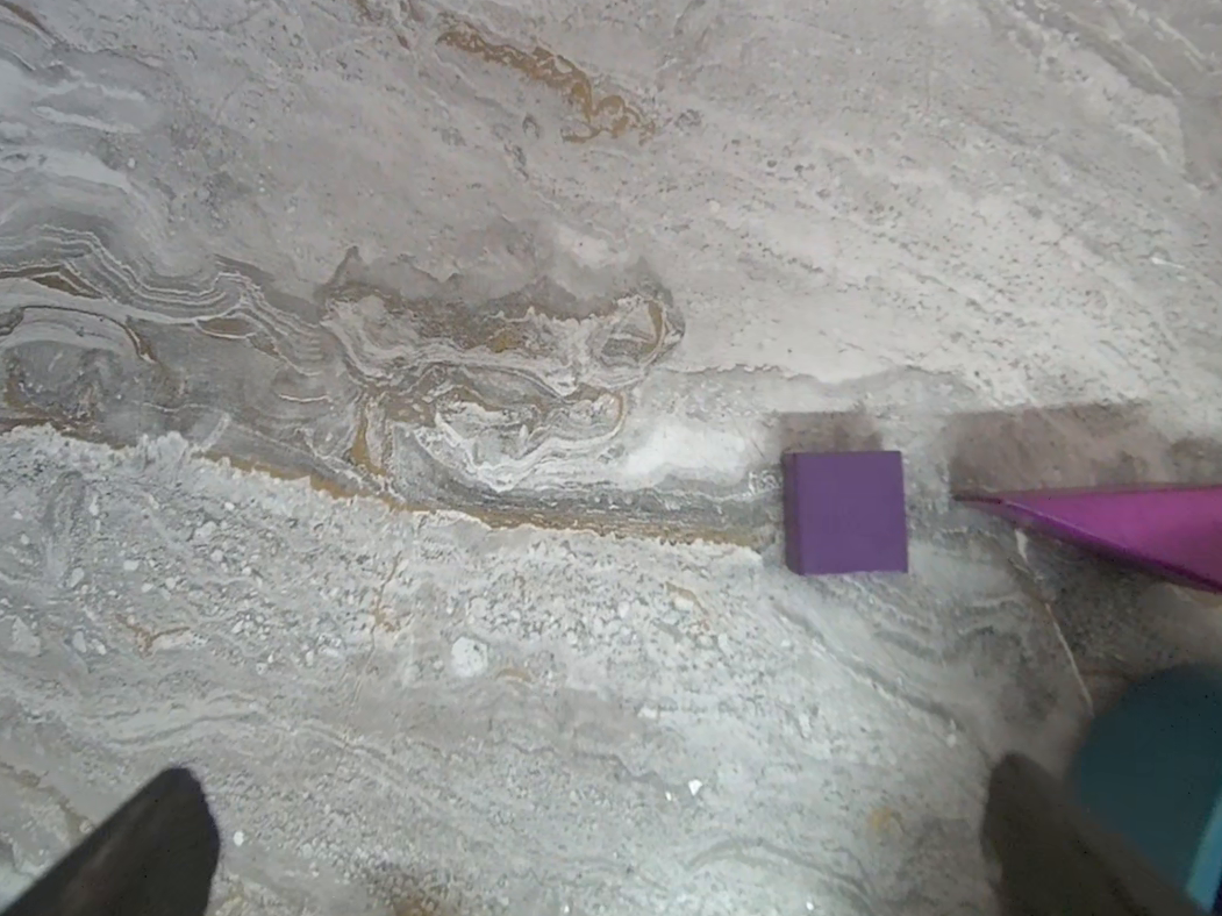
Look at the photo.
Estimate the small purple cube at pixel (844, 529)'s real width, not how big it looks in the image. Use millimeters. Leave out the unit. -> 31
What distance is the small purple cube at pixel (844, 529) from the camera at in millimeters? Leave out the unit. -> 203
